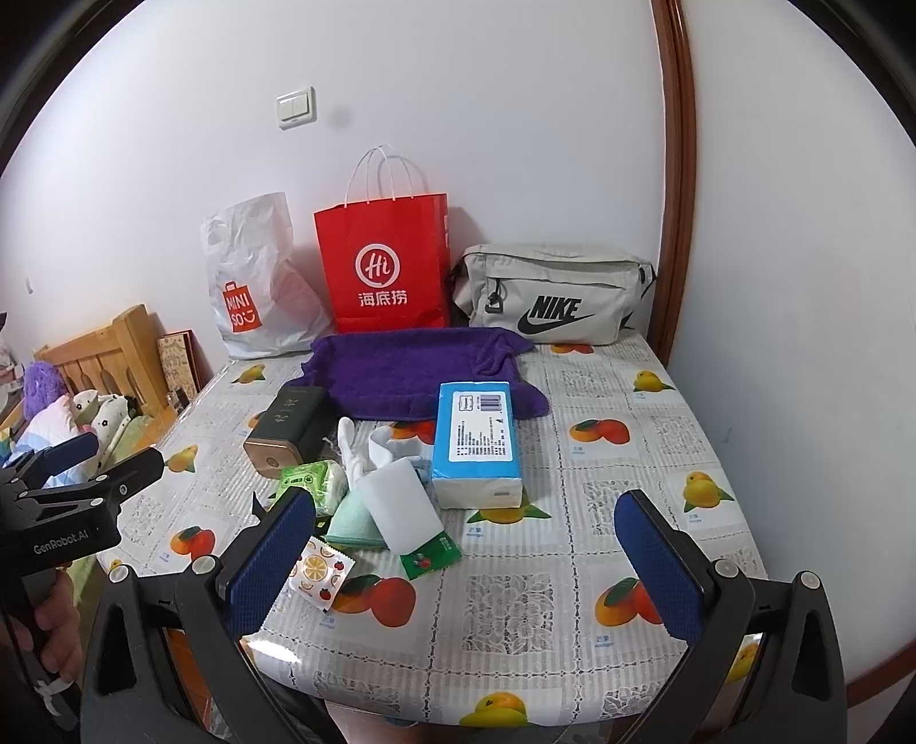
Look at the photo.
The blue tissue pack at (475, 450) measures 3.4 in across.
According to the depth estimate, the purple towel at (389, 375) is 22.7 in from the camera.
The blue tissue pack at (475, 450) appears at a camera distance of 14.0 in.
